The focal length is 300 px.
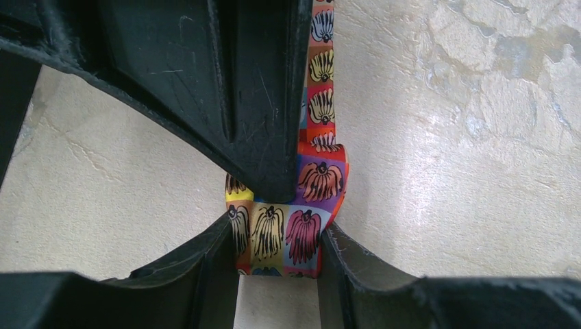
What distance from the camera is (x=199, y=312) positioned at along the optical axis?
0.072m

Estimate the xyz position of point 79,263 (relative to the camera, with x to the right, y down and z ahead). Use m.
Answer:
(-0.119, 0.054, 0.161)

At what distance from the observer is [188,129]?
0.095m

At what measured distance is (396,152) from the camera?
15.9 centimetres

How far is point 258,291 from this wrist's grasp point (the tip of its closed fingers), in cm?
4.4

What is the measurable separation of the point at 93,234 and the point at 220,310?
4.50 inches

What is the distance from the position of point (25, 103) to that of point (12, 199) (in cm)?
5.6

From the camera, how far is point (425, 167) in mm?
157

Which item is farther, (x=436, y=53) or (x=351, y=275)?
(x=436, y=53)

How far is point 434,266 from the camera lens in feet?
0.495

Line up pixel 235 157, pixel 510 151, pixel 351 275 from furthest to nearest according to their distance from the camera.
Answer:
pixel 510 151 > pixel 235 157 > pixel 351 275

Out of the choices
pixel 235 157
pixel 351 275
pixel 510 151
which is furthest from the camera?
pixel 510 151

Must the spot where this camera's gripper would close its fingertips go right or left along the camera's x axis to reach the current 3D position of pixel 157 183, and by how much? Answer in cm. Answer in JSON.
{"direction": "left", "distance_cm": 6.9}

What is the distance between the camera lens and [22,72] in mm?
167

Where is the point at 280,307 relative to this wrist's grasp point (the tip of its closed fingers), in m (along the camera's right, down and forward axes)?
(0.000, 0.049, 0.005)

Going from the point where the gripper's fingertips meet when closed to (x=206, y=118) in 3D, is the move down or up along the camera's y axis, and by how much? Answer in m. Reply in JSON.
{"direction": "up", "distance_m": 0.039}

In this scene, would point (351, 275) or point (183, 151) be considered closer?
point (351, 275)

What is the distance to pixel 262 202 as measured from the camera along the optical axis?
0.121m

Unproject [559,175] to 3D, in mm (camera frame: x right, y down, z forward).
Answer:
(139, 5, 153)

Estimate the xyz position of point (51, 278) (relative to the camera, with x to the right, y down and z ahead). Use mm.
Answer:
(-28, 13, 33)

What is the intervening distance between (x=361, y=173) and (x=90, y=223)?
0.153 meters

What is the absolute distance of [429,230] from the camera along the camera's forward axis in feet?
0.503

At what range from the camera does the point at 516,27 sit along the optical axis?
16.4 centimetres

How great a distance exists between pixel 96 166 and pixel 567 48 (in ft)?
0.888

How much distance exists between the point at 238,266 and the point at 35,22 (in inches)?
3.94

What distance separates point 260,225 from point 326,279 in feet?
0.131

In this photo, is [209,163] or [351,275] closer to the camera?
[351,275]
